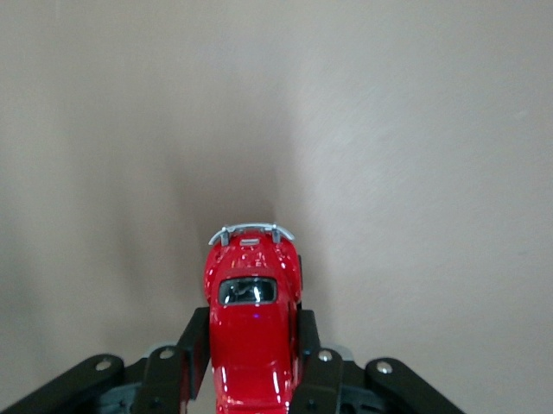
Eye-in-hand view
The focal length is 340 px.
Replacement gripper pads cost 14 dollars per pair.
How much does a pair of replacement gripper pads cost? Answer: A pair of replacement gripper pads costs 14 dollars.
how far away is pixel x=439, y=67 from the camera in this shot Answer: Roughly 7 in.
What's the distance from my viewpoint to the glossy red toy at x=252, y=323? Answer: I'd estimate 5 in.
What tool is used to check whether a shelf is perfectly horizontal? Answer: A spirit level
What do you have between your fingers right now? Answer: I have a shiny red toy car between my fingers.
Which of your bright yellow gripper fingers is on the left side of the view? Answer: There is a finger on the left, but both of my gripper fingers are black, not yellow.
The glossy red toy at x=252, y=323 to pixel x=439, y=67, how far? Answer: Approximately 7 in.
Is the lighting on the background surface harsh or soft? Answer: The lighting is soft, with blurry, diffuse shadows on the pale surface.
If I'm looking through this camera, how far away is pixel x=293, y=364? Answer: Depth: 6 in.
